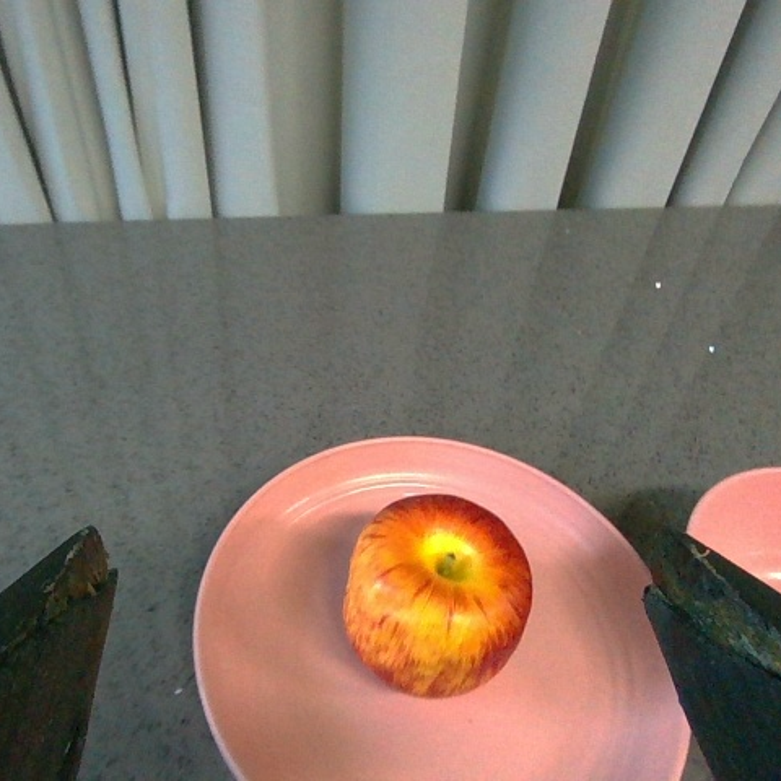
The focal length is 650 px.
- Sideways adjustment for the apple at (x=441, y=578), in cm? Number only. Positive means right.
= +3.8
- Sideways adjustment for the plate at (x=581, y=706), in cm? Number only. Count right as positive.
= +10.0
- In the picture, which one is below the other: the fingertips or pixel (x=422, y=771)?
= pixel (x=422, y=771)
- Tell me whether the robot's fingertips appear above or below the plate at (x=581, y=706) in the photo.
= above
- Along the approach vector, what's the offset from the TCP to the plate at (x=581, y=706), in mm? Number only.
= 83
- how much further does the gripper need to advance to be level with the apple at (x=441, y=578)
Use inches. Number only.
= 3.5
